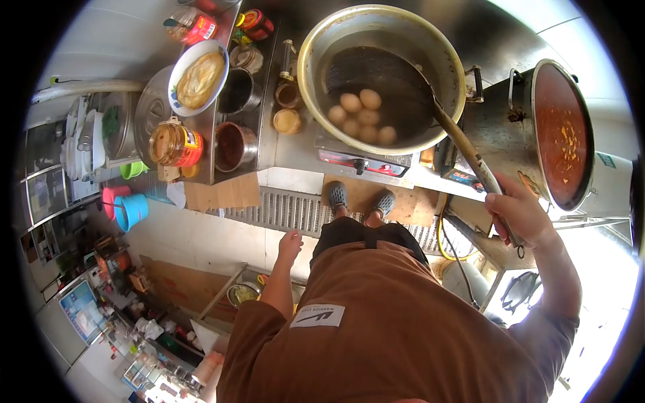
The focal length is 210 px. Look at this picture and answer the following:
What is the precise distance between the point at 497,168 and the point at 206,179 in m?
0.693

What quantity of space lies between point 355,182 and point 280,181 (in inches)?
18.89

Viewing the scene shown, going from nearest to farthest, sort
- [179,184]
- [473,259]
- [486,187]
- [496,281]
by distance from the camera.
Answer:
[486,187]
[496,281]
[473,259]
[179,184]

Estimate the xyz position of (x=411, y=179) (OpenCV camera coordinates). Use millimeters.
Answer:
(286, -97, 680)

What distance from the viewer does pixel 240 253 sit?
4.992ft

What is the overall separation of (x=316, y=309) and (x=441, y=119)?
0.369 metres

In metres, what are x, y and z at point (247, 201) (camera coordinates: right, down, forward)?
(-0.582, -0.039, 1.405)

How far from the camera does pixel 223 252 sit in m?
1.535

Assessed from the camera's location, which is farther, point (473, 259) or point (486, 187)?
point (473, 259)

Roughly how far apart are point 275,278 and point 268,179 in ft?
3.097

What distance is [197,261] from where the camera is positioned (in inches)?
64.80

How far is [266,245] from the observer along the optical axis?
1.471 metres

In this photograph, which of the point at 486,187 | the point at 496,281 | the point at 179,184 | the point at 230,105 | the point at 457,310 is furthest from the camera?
the point at 179,184

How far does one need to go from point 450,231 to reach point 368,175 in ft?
3.218

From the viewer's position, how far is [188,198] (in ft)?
4.767

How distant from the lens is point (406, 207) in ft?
4.140

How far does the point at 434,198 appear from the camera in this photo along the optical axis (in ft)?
4.008

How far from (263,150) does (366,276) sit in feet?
1.570

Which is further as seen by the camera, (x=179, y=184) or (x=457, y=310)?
(x=179, y=184)

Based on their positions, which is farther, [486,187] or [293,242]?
[293,242]

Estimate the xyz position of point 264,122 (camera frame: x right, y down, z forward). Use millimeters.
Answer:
(-192, -251, 561)

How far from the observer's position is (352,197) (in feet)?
4.219

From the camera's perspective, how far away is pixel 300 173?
4.255 feet
